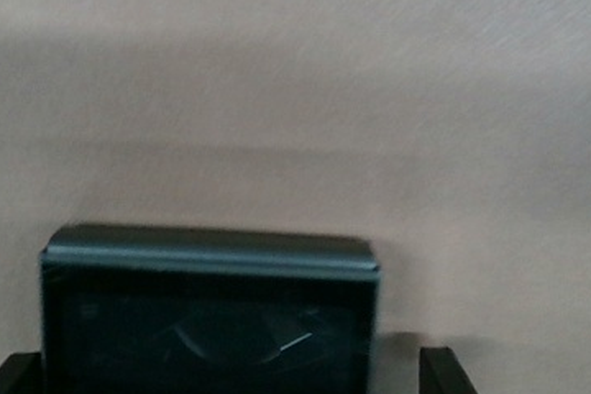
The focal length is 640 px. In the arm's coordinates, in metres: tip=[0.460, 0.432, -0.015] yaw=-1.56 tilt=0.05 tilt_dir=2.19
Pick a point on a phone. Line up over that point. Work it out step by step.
Phone: at (209, 393)
Going straight down, the gripper lands at: (233, 361)
Error right in the image ≈ -0.002 m
Error up in the image ≈ 0.007 m, after correcting for the viewing angle (in raw pixels, the point is below the landing spot)
Image right, in the arm's axes = (cos(yaw), sin(yaw)) = (cos(-1.56), sin(-1.56)) = (0.011, -1.000)
Image up, in the arm's axes = (-sin(yaw), cos(yaw)) = (1.000, 0.011)
Move = error right * image right + error up * image up = -0.002 * (0.011, -1.000) + 0.007 * (1.000, 0.011) = (0.007, 0.002) m
Target = tip + move = (0.460, 0.432) + (0.007, 0.002) = (0.467, 0.434) m
Length of the move = sqrt(0.007^2 + 0.002^2) = 0.007 m
Lined up already (within 0.02 m)? 0.007 < 0.02, so yes
